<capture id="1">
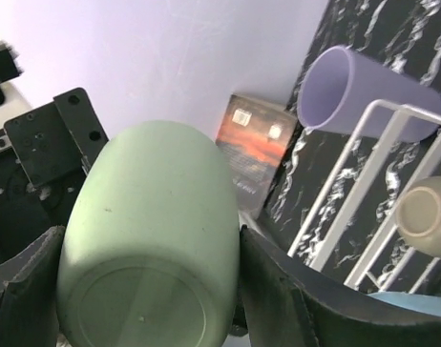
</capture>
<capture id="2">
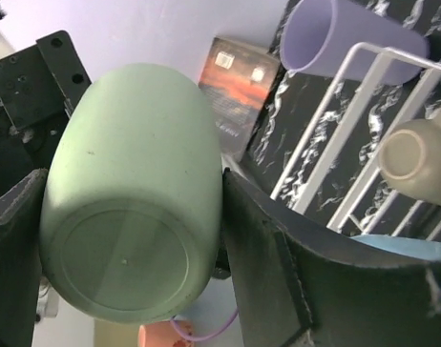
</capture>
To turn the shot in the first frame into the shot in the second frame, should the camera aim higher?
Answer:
no
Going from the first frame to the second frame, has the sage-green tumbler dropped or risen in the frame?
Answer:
risen
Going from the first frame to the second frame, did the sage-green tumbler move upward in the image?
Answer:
yes
